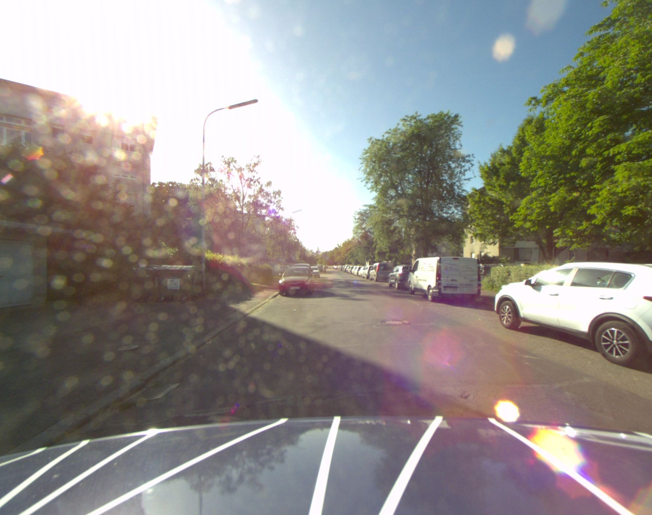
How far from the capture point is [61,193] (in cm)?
1266

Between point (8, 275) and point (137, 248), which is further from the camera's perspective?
point (137, 248)

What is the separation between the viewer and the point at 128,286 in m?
13.5

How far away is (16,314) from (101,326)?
445cm

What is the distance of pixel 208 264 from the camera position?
1490cm

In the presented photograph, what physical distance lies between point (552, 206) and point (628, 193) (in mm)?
2433

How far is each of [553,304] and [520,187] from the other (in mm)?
15103

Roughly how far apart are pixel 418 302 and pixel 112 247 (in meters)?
14.3

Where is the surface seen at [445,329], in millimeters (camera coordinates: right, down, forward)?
(3171, 1885, 7734)

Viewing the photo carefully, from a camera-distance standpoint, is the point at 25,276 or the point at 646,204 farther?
the point at 25,276

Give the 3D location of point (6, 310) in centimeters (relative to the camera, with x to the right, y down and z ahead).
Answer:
(-1063, 179, 1043)

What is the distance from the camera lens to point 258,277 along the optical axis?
83.0 ft

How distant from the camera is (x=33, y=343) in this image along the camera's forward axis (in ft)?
21.1

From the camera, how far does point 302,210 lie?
41.4 m

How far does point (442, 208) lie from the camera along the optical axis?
34.9 m

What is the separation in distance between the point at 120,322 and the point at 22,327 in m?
2.19

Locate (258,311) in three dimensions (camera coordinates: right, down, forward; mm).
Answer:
(-2492, 2031, 11226)

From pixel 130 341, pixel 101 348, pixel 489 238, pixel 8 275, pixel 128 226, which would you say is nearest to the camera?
pixel 101 348

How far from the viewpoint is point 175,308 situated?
10988 millimetres

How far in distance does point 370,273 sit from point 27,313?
2740 centimetres

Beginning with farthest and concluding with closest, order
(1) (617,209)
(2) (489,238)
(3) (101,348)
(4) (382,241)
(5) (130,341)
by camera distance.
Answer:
(4) (382,241)
(2) (489,238)
(1) (617,209)
(5) (130,341)
(3) (101,348)

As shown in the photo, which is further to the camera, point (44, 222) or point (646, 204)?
point (44, 222)

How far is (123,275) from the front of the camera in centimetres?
1263
